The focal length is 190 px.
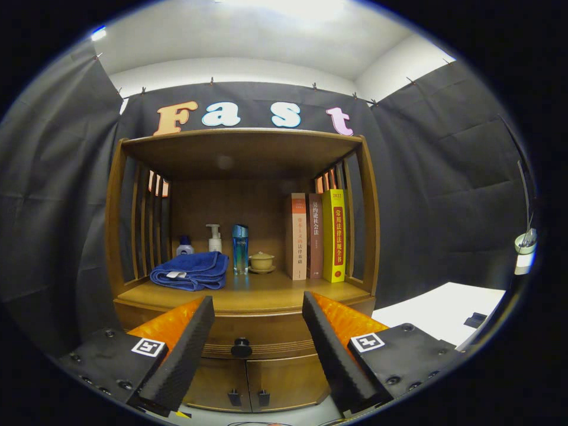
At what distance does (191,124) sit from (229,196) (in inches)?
26.80

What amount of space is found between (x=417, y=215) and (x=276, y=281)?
1.198 metres

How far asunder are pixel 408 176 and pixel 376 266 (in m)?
1.191

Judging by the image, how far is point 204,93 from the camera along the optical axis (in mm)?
996

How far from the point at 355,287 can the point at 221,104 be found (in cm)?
128.4

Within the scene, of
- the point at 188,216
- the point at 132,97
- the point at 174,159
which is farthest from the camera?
the point at 132,97

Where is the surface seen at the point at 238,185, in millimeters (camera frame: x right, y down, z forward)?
(-170, -121, 716)

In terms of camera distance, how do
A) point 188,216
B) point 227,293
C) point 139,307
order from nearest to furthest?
point 139,307
point 227,293
point 188,216

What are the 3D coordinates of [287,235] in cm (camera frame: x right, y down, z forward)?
(1.4, 8.2, 62.9)

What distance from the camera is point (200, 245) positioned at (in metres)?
0.656

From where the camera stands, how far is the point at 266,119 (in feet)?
3.403

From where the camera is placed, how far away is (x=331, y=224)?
514 mm

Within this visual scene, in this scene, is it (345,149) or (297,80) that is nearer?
(345,149)

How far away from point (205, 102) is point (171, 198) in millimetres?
841

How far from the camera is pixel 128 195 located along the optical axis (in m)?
0.782

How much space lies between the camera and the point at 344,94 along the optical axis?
122.8 cm

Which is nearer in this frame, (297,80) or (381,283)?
(381,283)

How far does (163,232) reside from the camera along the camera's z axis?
567 mm

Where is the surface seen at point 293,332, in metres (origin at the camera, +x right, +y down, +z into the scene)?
(0.029, 0.269, 0.316)

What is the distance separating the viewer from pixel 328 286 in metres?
0.461

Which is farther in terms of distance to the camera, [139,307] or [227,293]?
[227,293]

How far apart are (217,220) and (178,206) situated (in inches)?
6.59

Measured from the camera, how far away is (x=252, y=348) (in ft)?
0.954
